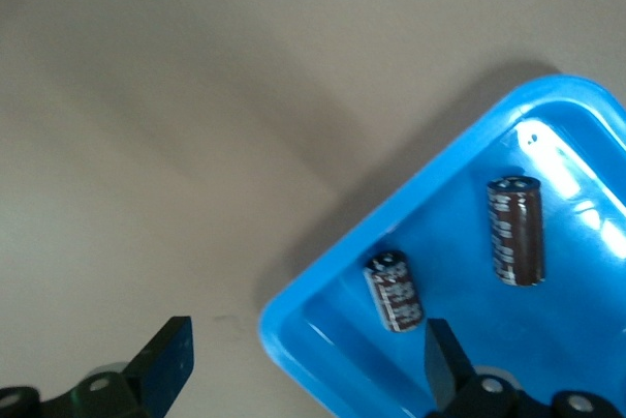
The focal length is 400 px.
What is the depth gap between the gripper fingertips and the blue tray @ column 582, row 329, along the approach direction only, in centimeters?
Approx. 10.4 cm
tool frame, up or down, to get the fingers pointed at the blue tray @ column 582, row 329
Down
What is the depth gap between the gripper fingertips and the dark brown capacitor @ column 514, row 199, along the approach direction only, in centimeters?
Approx. 6.3 cm
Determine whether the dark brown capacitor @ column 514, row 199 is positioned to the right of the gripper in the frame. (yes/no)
Yes
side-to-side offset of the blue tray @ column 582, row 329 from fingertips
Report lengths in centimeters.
Right 18.0 cm
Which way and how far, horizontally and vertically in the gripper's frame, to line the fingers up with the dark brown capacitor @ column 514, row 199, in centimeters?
Right 11.1 cm, up 5.1 cm
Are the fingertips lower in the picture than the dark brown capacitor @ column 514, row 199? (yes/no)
Yes
